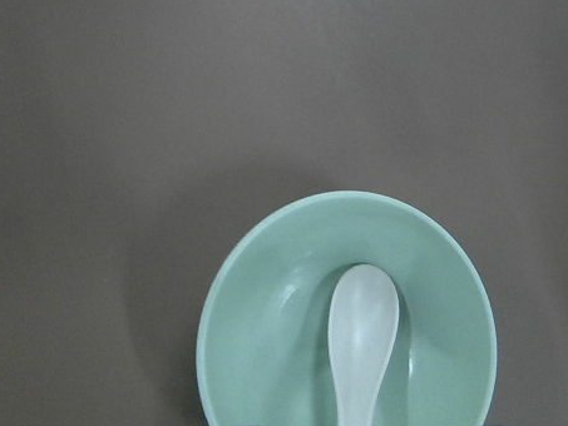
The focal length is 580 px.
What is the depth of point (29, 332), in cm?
27.2
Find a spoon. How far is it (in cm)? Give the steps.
Location: (365, 306)
Edge pixels: (329, 350), (391, 350)
Size in pixels = 391 − 329 = 62 px
True size ≈ 3.2 cm
Depth = focal length × true size ÷ size in pixels = 580 × 3.2 ÷ 62 = 29.9 cm
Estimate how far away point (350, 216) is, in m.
0.274
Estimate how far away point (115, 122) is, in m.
0.301
